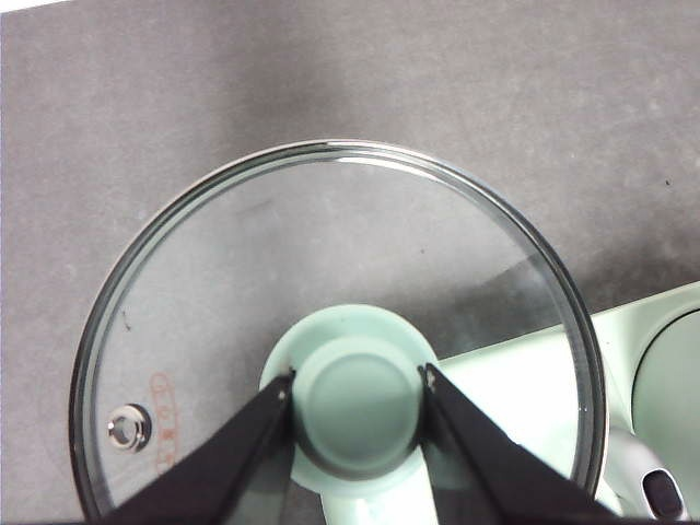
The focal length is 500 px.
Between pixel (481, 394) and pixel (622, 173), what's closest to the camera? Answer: pixel (481, 394)
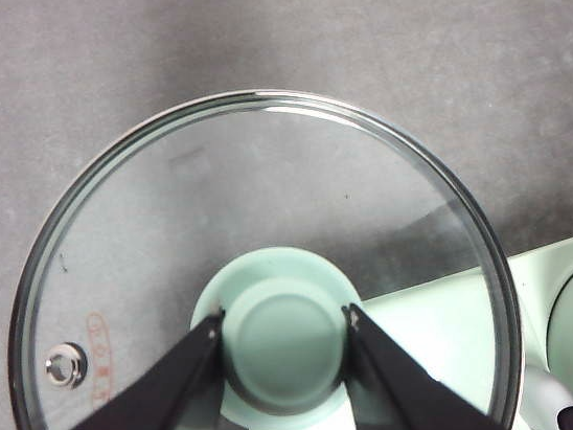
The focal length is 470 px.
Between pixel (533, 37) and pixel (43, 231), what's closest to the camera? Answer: pixel (43, 231)
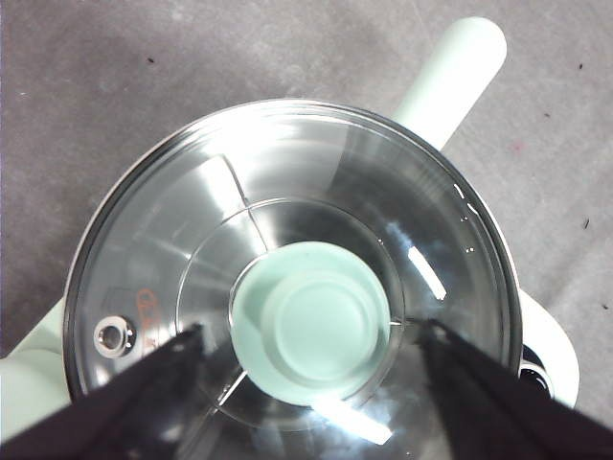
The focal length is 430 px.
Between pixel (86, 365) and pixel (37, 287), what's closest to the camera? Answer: pixel (86, 365)
